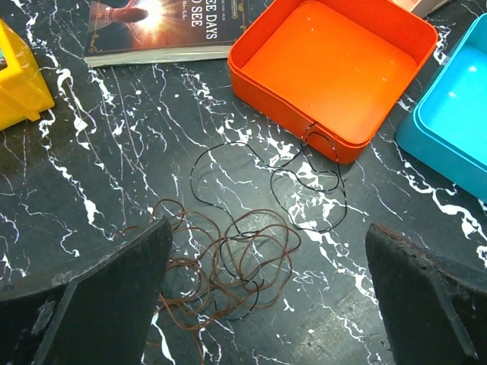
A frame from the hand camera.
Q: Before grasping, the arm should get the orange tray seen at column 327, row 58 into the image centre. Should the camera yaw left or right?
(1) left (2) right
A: 2
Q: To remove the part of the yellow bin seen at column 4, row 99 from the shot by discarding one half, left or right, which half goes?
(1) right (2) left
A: 2
